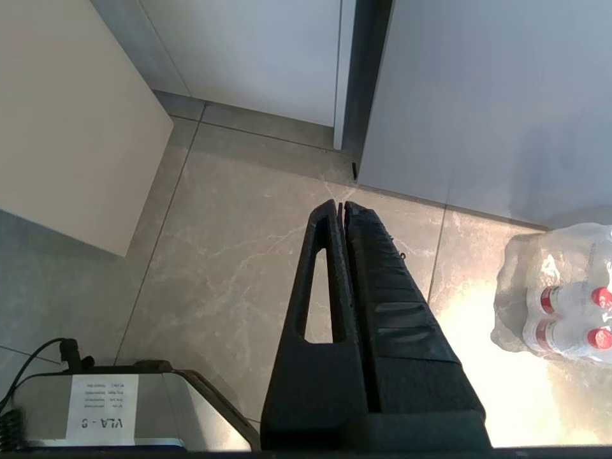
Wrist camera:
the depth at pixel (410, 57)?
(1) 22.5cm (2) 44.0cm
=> 2
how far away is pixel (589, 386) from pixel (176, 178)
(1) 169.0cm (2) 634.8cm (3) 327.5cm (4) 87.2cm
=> 4
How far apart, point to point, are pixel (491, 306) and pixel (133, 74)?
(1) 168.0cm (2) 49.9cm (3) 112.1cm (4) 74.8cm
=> 4
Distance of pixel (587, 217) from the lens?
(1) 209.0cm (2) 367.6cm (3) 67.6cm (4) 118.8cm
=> 3
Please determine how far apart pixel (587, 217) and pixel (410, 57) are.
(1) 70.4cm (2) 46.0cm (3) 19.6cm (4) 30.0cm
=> 2
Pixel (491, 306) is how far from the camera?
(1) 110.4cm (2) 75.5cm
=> 2
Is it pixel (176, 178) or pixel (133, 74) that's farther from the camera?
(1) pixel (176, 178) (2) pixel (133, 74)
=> 1
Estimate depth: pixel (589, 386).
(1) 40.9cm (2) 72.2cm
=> 2
